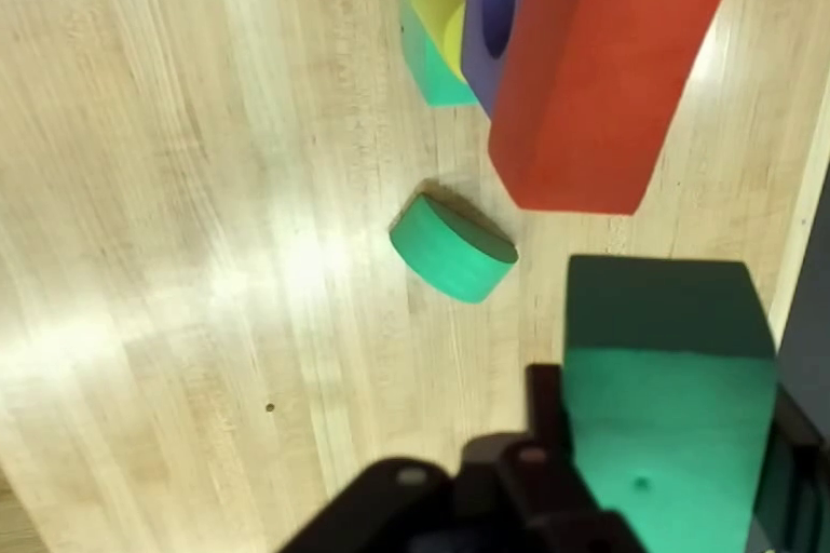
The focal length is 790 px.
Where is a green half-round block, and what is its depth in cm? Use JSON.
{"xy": [454, 253], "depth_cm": 48.4}
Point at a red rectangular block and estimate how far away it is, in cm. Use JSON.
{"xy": [611, 72], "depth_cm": 19.3}
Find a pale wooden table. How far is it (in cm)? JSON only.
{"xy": [141, 320], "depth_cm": 49.9}
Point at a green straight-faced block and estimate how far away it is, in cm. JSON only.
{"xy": [664, 449], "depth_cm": 14.9}
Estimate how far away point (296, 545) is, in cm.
10.1
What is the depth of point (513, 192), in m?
0.21
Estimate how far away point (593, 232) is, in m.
0.55
